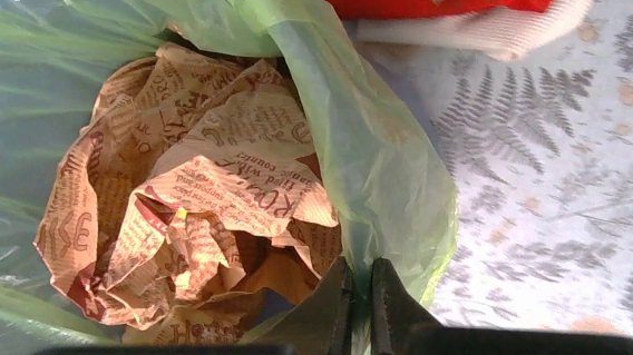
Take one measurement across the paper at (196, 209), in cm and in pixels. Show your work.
Physical span: about 13.4 cm
Edges: (168, 329), (231, 61)
Span in the image = sqrt((231 - 168)^2 + (329 - 61)^2) = 275 px
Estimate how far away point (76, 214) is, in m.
0.195
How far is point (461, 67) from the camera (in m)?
0.374
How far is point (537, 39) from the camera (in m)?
0.320
